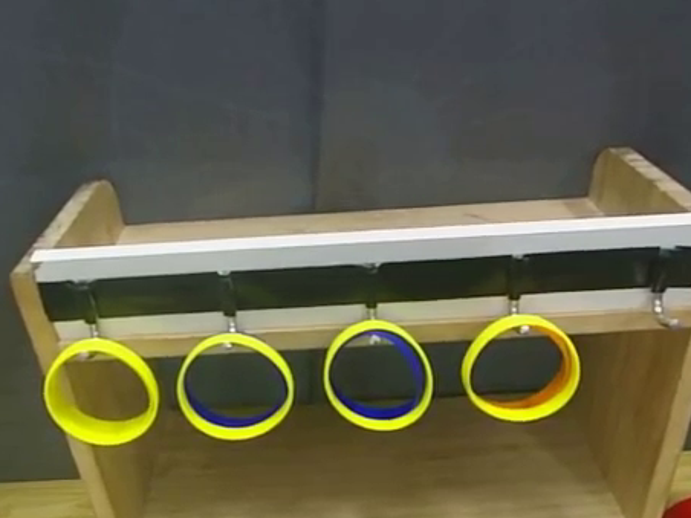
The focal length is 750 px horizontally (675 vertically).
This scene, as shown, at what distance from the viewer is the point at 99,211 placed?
21.06 inches

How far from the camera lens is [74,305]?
412 mm

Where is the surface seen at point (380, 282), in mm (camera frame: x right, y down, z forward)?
(19, 15, 410)

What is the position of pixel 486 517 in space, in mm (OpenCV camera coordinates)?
(107, 218, 549)

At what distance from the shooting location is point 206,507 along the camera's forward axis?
0.578 meters

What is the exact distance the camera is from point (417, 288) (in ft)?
1.356

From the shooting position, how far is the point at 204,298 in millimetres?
414

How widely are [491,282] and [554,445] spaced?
0.901 feet

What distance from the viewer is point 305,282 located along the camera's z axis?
41.2 centimetres

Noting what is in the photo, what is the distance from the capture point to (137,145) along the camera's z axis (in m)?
0.565

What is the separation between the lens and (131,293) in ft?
1.345

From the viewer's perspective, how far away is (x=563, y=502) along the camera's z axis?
0.559 metres

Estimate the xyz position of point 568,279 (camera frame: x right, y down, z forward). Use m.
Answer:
(0.126, 0.014, 0.432)
